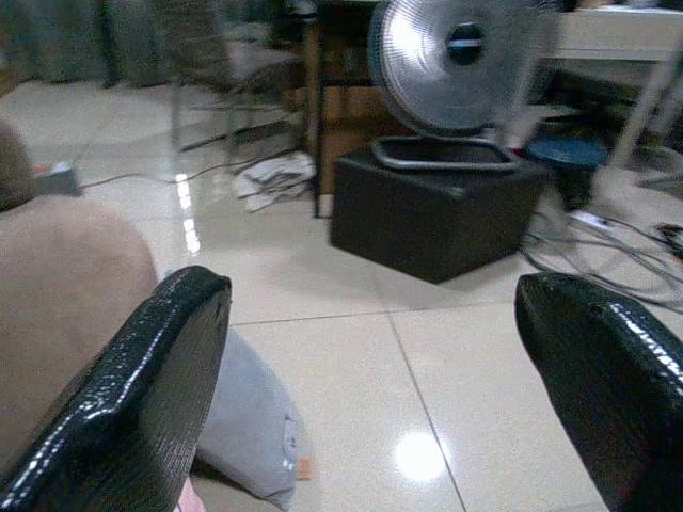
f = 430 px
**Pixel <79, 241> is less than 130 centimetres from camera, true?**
yes

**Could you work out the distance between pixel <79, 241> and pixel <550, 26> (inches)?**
about 43.8 inches

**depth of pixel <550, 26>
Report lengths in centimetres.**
about 103.2 centimetres

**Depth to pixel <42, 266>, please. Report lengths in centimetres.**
about 63.4 centimetres

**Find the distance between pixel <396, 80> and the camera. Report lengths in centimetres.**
about 106.8 centimetres

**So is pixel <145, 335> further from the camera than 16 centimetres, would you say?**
no

